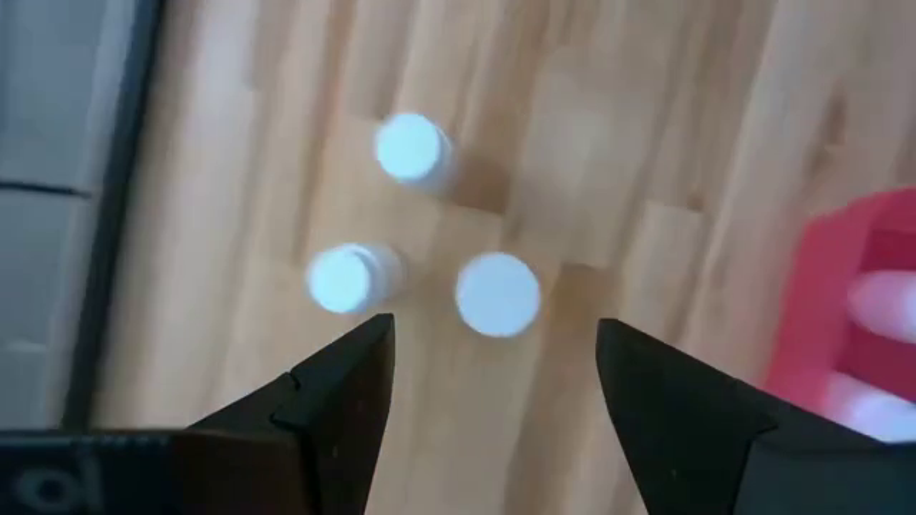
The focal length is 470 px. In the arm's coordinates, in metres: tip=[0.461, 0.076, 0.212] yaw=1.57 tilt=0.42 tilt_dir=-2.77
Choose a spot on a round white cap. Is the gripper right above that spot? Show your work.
Round white cap: at (497, 291)
Going straight down, the gripper lands at: (524, 309)
Error right in the picture ~ -0.014 m
Error up in the picture ~ 0.010 m
Picture right, in the arm's axes = (cos(yaw), sin(yaw)) = (cos(1.57), sin(1.57)) = (0.001, 1.000)
Picture up, in the arm's axes = (-sin(yaw), cos(yaw)) = (-1.000, 0.001)
Move = error right * picture right + error up * picture up = -0.014 * (0.001, 1.000) + 0.010 * (-1.000, 0.001) = (-0.010, -0.014) m
New position = tip + move = (0.461, 0.076) + (-0.010, -0.014) = (0.451, 0.062) m
Length of the move = sqrt((-0.010)**2 + (-0.014)**2) = 0.017 m
Lined up (within 0.02 m)? 0.017 < 0.02, so yes
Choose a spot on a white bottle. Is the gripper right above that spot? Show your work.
White bottle: at (358, 272)
Going straight down, the gripper lands at: (524, 309)
Error right in the picture ~ -0.089 m
Error up in the picture ~ 0.020 m
Picture right, in the arm's axes = (cos(yaw), sin(yaw)) = (cos(1.57), sin(1.57)) = (0.001, 1.000)
Picture up, in the arm's axes = (-sin(yaw), cos(yaw)) = (-1.000, 0.001)
Move = error right * picture right + error up * picture up = -0.089 * (0.001, 1.000) + 0.020 * (-1.000, 0.001) = (-0.020, -0.089) m
New position = tip + move = (0.461, 0.076) + (-0.020, -0.089) = (0.441, -0.013) m
Length of the move = sqrt((-0.020)**2 + (-0.089)**2) = 0.091 m
Lined up (within 0.02 m)? 0.091 >= 0.02, so no
